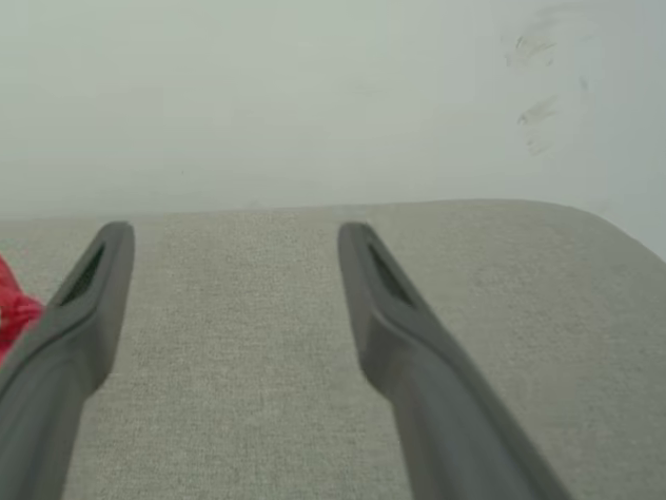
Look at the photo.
The range from the camera to the spot at pixel <406, 206> is 52.5 cm.
Relative to the camera, the spot at pixel <305, 375> sits at a depth of 31.4 cm.
The range from the camera to the spot at pixel <424, 111> is 65.2 cm.
Taking depth into account, the spot at pixel <305, 375> and the spot at pixel <406, 206> are 25.7 cm apart.
The estimated distance from the spot at pixel <424, 111> to the spot at pixel <15, 389> is 63.5 cm.
The segment joining the spot at pixel <555, 106> and the spot at pixel <286, 474> has a length of 58.2 cm.
The distance from the camera to the spot at pixel <555, 106> exceeds that to the spot at pixel <40, 449> by 61.1 cm.
For the spot at pixel <286, 474> versus the spot at pixel <15, 389>, closer to the camera is the spot at pixel <15, 389>.
